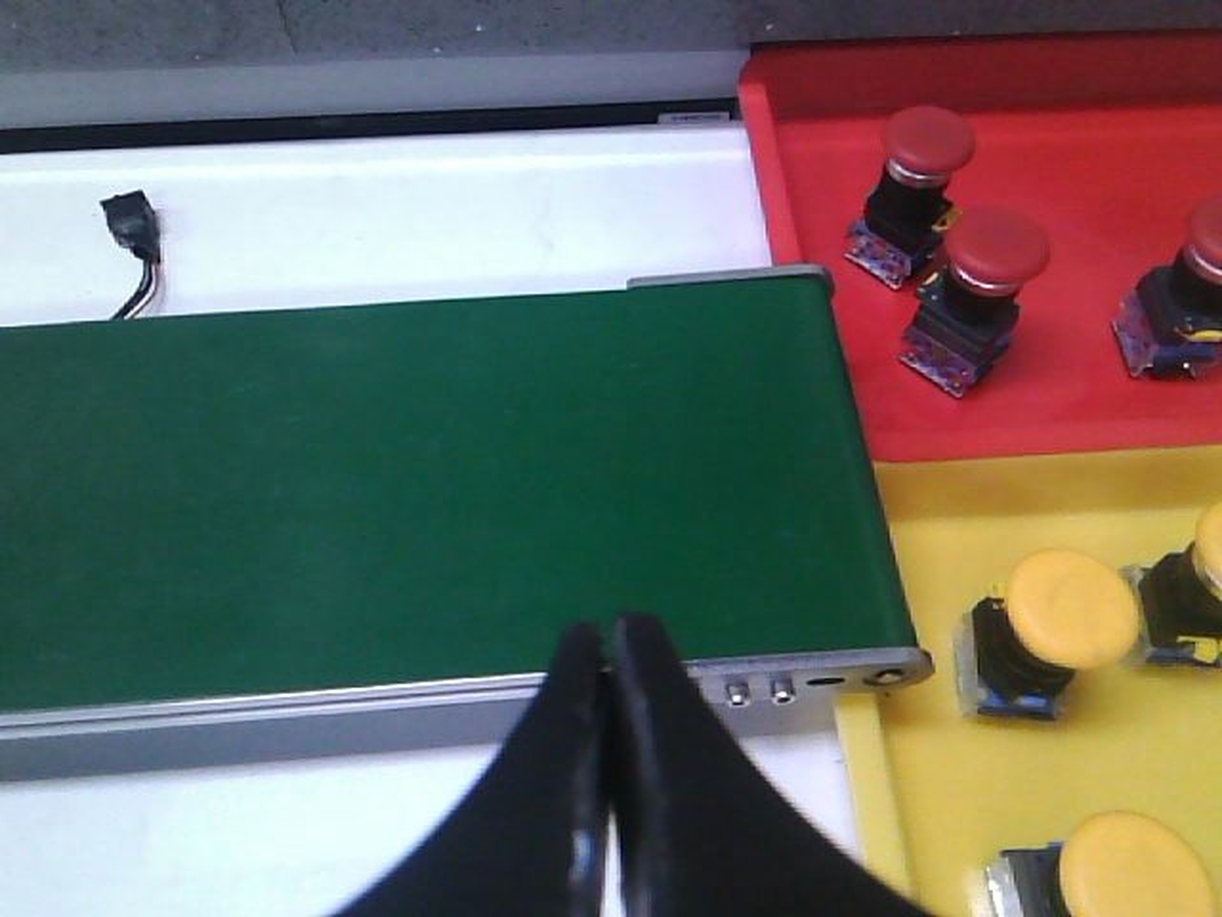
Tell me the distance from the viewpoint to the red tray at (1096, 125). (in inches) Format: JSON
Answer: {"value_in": 19.6}
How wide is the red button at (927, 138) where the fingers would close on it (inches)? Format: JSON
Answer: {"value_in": 1.4}
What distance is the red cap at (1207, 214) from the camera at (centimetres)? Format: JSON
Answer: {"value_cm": 36.2}
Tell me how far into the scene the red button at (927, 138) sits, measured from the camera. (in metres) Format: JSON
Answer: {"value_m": 0.389}
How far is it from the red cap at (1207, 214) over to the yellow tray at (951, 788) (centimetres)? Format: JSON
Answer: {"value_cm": 23.6}
